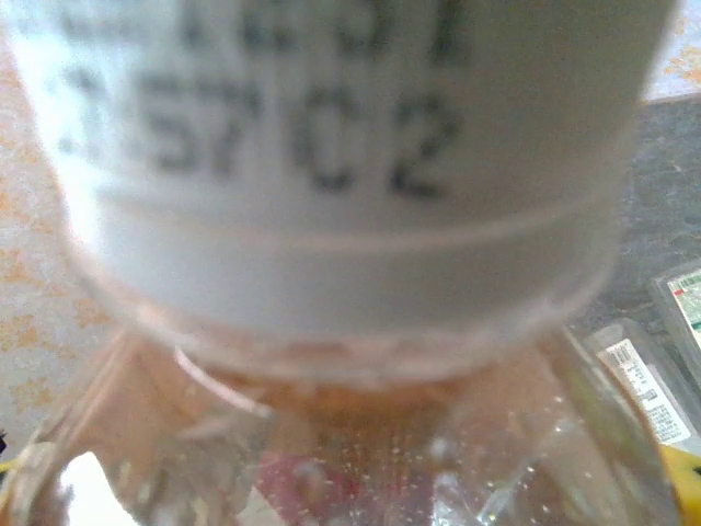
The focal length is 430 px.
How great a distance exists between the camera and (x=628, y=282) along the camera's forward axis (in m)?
0.43

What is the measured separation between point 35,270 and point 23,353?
0.367 ft

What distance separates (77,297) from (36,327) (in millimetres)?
62

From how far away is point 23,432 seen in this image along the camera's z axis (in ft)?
1.83

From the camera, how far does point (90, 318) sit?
0.58 metres

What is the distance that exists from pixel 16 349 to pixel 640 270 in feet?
2.47

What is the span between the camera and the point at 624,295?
1.402 ft

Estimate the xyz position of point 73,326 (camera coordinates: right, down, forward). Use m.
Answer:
(-0.381, 0.090, 0.576)

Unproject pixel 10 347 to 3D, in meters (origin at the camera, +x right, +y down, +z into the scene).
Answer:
(-0.453, 0.116, 0.557)

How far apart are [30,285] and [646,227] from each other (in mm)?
749

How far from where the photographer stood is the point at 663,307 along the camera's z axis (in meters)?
0.34

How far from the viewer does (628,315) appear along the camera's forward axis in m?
0.41

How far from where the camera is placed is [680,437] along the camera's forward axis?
0.29m

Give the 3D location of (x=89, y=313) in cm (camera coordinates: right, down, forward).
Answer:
(-36.4, 7.5, 58.1)

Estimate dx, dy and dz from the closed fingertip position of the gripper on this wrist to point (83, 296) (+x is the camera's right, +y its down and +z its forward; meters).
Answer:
(-0.370, 0.015, 0.485)

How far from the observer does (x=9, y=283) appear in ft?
1.82

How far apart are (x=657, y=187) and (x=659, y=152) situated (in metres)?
0.05

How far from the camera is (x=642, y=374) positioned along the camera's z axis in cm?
33.0

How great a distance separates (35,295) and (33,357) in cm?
8.4
